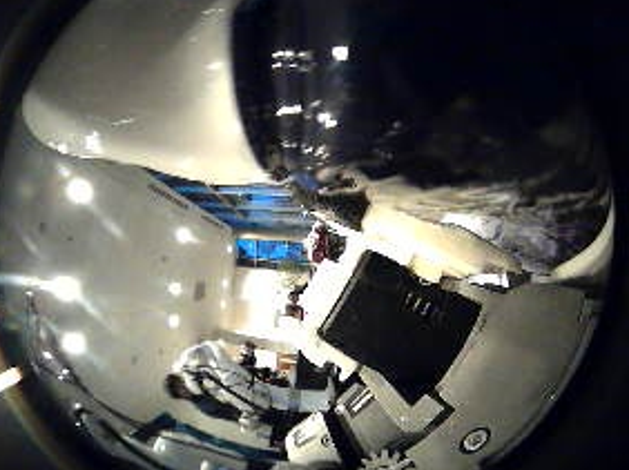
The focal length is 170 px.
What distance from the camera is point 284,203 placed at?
516.7 centimetres

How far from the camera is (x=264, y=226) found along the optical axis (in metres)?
6.643

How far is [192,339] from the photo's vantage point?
3811 millimetres

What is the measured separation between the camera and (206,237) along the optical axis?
16.508 feet

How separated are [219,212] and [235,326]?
4.341 m

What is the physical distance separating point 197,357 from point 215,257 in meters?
5.914

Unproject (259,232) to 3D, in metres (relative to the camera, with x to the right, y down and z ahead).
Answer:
(-2.200, -0.068, 6.623)

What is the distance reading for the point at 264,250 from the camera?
6921 millimetres

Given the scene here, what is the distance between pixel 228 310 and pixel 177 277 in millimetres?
2938

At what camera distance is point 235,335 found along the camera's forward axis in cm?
538.0

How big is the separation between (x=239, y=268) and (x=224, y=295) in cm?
130.3

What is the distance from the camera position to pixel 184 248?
396.7 cm

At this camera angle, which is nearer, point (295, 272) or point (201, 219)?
point (201, 219)

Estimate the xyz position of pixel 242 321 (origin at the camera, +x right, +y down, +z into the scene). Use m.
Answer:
(-2.718, 3.384, 5.787)

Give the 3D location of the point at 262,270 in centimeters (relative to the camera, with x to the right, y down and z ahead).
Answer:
(-214.3, 150.1, 675.3)

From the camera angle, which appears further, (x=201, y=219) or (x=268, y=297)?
(x=268, y=297)

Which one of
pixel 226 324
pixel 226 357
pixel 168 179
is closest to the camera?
pixel 226 357

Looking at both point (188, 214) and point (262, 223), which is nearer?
point (188, 214)

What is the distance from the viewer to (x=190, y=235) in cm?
425.3

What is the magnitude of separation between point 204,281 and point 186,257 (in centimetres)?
114.8

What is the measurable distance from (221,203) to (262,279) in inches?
132.49

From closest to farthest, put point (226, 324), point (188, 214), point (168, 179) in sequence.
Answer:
point (168, 179), point (188, 214), point (226, 324)

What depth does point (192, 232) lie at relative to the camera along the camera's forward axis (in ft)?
14.304
